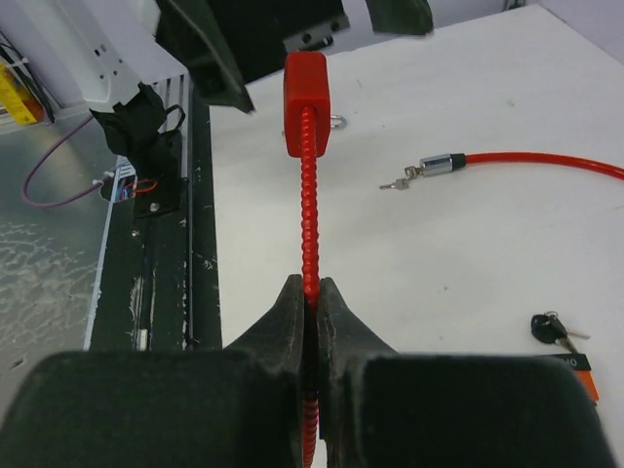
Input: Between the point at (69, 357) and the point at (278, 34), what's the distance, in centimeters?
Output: around 24.1 cm
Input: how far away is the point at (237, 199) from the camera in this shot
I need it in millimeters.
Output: around 572 mm
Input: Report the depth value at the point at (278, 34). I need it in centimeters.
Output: around 23.3 cm
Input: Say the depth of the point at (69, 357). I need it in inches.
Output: around 1.4 in
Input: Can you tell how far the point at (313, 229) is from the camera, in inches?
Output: around 4.9 in
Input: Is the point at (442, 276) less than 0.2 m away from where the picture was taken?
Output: no
